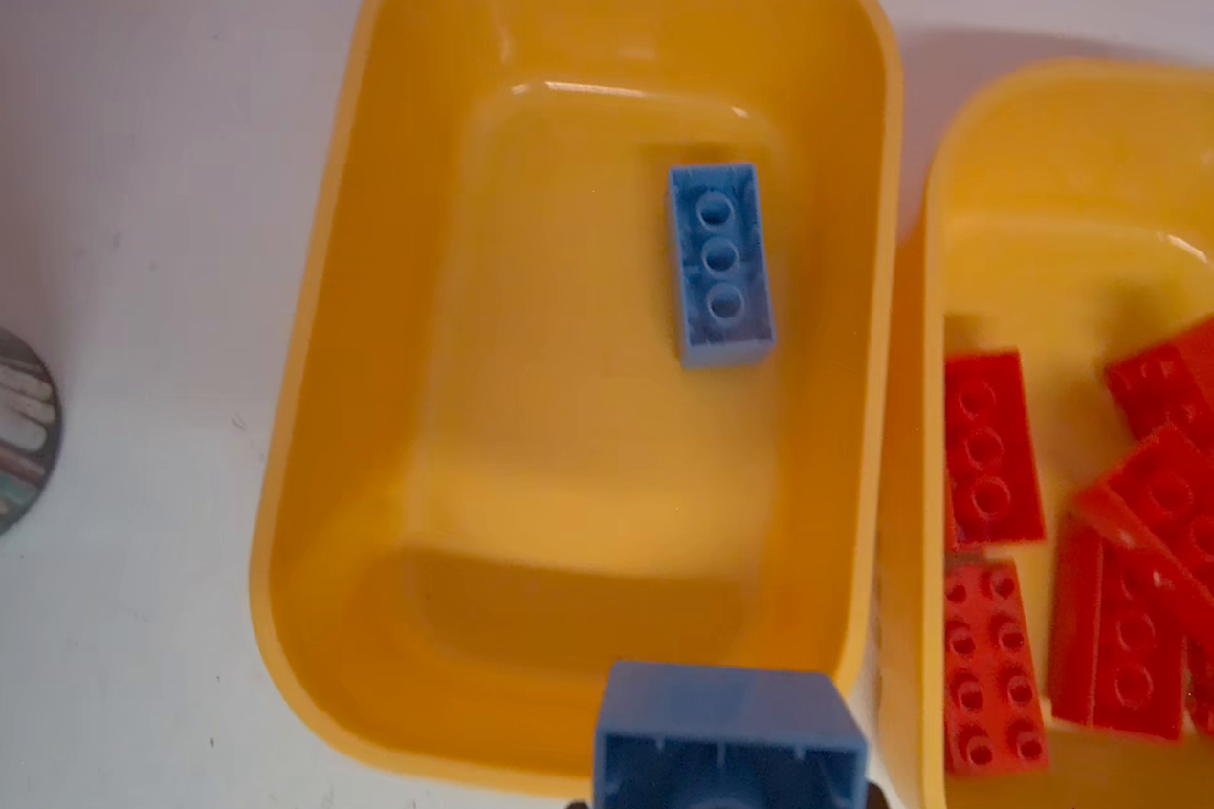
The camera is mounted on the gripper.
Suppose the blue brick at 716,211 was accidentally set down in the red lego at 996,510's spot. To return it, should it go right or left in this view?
left
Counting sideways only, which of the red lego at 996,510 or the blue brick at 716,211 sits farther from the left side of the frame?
the red lego
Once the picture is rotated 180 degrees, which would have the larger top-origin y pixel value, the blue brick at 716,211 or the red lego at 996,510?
the blue brick
